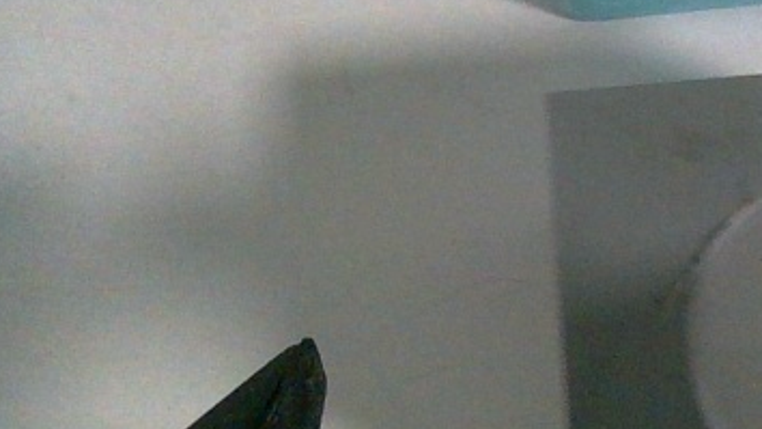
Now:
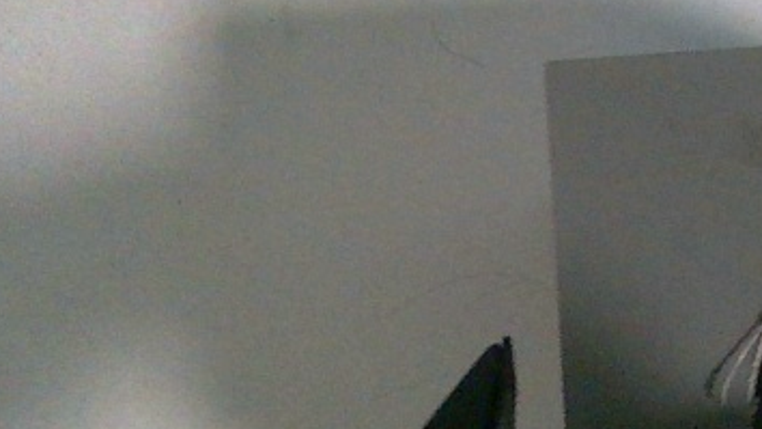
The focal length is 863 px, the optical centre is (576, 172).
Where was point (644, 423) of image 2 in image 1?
[614, 333]
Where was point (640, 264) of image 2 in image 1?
[611, 225]
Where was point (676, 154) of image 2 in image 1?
[637, 151]
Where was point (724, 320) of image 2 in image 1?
[669, 262]
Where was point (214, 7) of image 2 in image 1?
[286, 68]
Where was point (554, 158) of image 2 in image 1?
[553, 155]
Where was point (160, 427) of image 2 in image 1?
hidden
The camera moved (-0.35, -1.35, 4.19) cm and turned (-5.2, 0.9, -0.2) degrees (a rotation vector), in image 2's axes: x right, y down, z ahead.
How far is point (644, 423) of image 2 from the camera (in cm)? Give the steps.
Same point in image 1: (614, 333)
Lens distortion: small
Corrected for the turn = (614, 333) rotated by (5.2, -0.9, 0.2) degrees = (600, 253)
Shift in y = 253 - 423 = -170 px
Pixels from centre = 253 - 172 = 81 px
Depth = (focal length * move down - pixels from centre * move ahead) / shift = (863 * (-1.35) - 81 * 4.19) / (-170) = (-1165.05 - 339.39) / (-170) = -1504.44 / (-170) = 8.8 cm
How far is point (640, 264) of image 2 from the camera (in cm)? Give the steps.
Same point in image 1: (611, 225)
Lens distortion: small
Corrected for the turn = (611, 225) rotated by (5.2, -0.9, 0.2) degrees = (597, 147)
Shift in y = 147 - 264 = -117 px
Pixels from centre = 147 - 172 = -25 px
Depth = (focal length * move down - pixels from centre * move ahead) / shift = (863 * (-1.35) - (-25) * 4.19) / (-117) = (-1165.05 - (-104.75)) / (-117) = -1060.3 / (-117) = 9.1 cm
